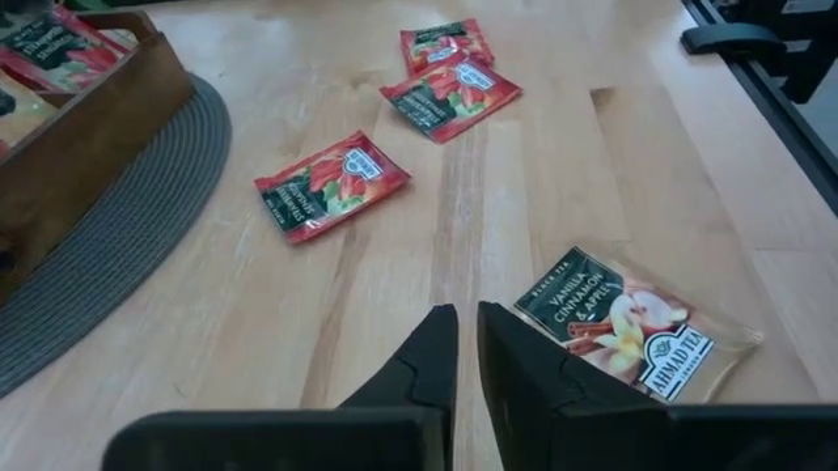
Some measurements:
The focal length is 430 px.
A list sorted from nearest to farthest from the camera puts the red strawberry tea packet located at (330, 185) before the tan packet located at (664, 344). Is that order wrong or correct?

wrong

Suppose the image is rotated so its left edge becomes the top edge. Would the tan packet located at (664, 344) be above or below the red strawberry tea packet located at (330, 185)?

below

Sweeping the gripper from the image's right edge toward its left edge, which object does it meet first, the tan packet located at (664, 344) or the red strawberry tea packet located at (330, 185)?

the tan packet

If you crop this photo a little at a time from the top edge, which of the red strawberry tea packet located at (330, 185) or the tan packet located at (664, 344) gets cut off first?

the red strawberry tea packet

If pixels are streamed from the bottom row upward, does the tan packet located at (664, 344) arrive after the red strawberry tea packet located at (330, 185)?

no

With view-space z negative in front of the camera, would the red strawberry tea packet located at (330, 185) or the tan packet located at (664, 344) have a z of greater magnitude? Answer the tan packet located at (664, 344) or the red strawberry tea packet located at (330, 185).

the red strawberry tea packet

